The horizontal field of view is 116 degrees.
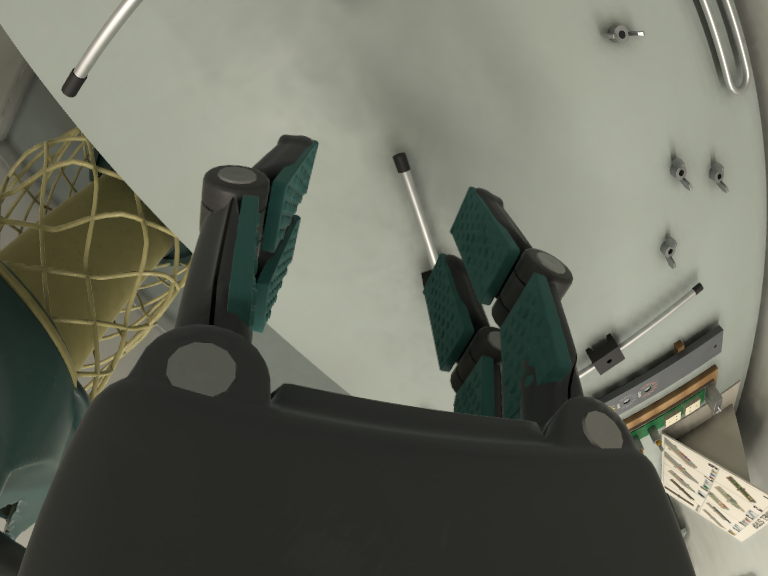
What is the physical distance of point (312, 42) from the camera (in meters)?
0.217

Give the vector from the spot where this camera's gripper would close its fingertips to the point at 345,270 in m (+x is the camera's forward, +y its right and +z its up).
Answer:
(0.197, -0.031, 0.000)

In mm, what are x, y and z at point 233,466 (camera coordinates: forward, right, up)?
(29, -13, -16)

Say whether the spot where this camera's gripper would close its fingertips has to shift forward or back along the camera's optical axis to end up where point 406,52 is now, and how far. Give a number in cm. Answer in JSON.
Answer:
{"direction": "forward", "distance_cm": 9.5}

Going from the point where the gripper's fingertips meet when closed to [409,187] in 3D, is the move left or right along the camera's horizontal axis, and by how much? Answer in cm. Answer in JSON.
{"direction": "right", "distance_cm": 2.1}

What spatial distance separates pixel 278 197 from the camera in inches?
3.42

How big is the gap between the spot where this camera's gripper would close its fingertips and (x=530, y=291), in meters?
0.059

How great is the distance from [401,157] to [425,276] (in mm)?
110

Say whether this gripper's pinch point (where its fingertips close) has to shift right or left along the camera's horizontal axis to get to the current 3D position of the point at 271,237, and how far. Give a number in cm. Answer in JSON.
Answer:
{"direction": "left", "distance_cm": 2.6}

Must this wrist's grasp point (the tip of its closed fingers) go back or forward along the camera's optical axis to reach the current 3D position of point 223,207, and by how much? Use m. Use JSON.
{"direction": "back", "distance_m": 0.054}

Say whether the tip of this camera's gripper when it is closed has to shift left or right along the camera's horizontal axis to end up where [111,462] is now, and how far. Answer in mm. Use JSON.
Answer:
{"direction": "left", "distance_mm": 21}

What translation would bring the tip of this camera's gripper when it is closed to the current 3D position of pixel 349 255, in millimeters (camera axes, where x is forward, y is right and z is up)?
(188, -26, 12)

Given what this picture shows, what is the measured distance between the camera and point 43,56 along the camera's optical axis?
0.617ft

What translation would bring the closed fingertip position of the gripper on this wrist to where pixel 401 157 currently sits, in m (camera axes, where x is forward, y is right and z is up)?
(0.120, 0.015, 0.074)

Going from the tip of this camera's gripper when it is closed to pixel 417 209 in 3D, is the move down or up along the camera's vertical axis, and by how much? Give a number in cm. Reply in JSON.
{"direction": "up", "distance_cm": 4.2}

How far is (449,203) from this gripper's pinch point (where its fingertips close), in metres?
0.179

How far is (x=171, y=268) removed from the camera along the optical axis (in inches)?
50.05

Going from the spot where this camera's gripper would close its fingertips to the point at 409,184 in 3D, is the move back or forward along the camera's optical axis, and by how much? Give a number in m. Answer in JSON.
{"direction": "forward", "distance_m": 0.132}
